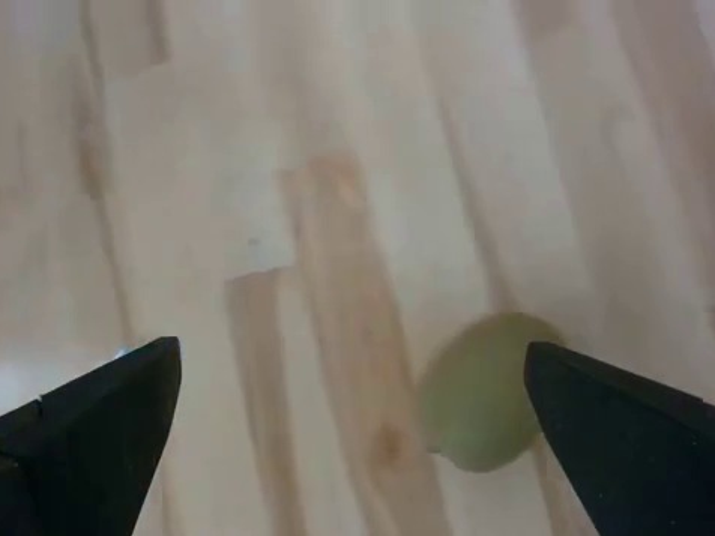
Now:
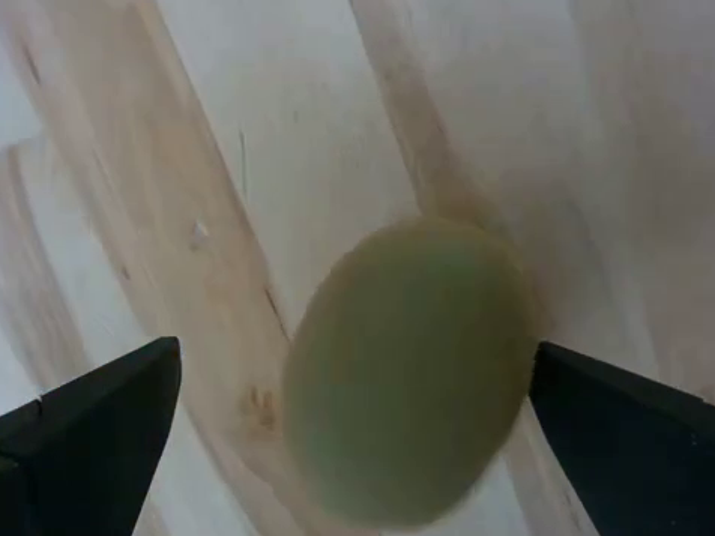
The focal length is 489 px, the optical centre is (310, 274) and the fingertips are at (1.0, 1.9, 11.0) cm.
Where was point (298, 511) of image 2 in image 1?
[401, 524]
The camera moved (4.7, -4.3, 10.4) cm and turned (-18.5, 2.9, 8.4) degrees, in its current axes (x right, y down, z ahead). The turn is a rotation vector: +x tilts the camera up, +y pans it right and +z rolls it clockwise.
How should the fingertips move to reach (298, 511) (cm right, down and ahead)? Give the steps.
Match in image 1: (401, 524)
Lens distortion: small
With the camera's turn undone = (401, 524) rotated by (18.5, -2.9, -8.4) degrees = (389, 335)
Disparity in y = 335 − 511 = -176 px
Pixels from centre = 335 − 274 = 61 px
Depth = (focal length × move down − pixels from centre × move ahead) / disparity = (489 × (-4.3) − 61 × 10.4) / (-176) = (-2102.7 − 634.4) / (-176) = -2737.1 / (-176) = 15.6 cm
Right of the camera = (x − centre x) × depth / focal length = (298 − 310) × 15.6 / 489 = -0.4 cm
Down from the camera = (y − centre y) × depth / focal length = (511 − 274) × 15.6 / 489 = 7.6 cm
From the fingertips = (right, down, depth) − fingertips = (-0.4, 7.6, 15.6) − (1.0, 1.9, 11.0) = (-1.4, 5.7, 4.6) cm
Would the fingertips close on that exact spot? no
